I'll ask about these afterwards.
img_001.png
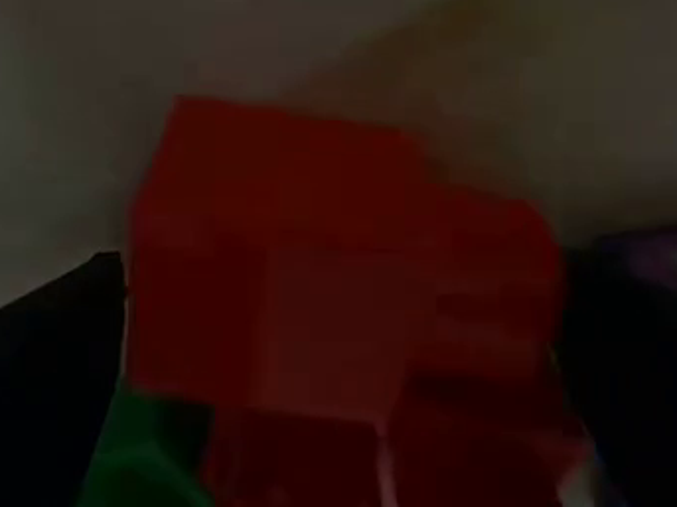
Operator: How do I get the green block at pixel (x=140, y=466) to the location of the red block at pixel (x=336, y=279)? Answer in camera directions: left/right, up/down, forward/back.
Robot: right: 3.0 cm, up: 3.6 cm, back: 2.5 cm
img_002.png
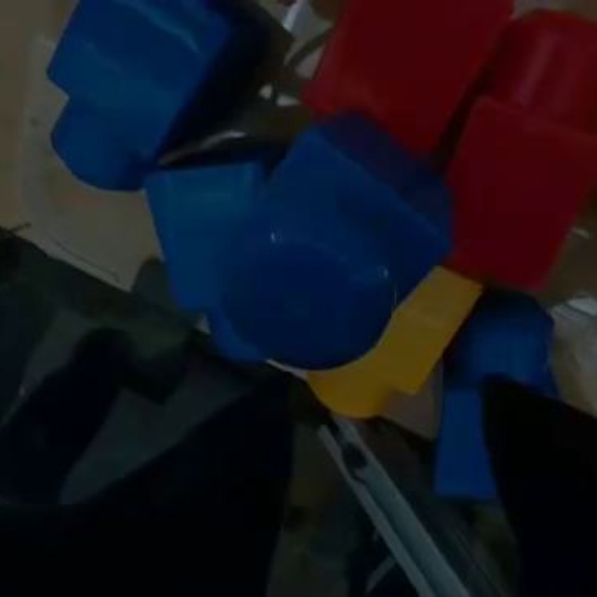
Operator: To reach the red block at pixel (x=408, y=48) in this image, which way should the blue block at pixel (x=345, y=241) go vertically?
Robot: up
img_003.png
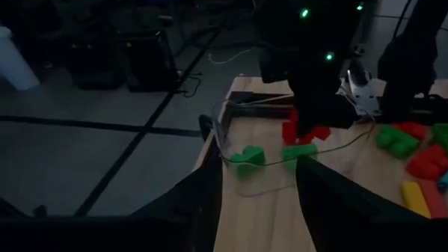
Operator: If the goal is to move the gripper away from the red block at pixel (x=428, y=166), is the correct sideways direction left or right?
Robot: left
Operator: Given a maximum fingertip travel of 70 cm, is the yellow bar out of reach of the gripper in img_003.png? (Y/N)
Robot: N
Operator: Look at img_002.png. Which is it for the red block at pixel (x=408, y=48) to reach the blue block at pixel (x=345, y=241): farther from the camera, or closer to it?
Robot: closer
